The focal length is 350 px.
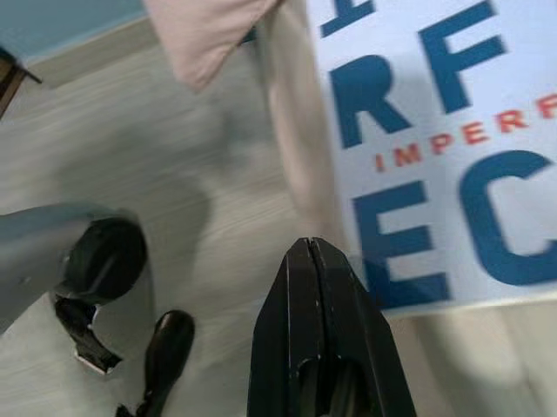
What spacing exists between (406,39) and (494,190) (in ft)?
0.207

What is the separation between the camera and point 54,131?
0.848 metres

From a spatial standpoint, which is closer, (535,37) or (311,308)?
(311,308)

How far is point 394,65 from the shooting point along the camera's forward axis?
0.409 feet

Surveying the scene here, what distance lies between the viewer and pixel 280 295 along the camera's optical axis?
0.079 metres

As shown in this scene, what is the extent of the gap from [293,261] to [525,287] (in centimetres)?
5.9

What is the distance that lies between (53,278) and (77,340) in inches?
5.35

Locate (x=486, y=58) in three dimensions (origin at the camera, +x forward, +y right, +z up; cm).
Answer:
(10.9, 6.4, 4.5)

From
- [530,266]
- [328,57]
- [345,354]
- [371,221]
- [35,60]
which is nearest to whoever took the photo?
[345,354]

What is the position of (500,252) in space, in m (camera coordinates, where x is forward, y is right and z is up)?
(0.093, 0.058, -0.012)

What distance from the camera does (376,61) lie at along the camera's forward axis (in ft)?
0.424

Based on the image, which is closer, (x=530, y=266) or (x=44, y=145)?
(x=530, y=266)

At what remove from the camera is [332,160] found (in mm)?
130

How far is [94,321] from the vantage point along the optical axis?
1.140ft

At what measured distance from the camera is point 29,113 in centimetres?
86.5

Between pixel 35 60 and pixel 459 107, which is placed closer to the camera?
pixel 459 107

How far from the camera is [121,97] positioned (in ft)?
2.715

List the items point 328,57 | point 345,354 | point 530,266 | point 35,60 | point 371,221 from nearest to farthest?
point 345,354 → point 530,266 → point 371,221 → point 328,57 → point 35,60

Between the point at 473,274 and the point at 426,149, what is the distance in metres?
0.040

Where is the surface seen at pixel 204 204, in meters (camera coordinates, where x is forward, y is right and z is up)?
(0.617, -0.129, 0.002)

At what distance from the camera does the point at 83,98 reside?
33.37 inches

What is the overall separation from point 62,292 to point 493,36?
13.56 inches

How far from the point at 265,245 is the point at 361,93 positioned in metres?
0.454
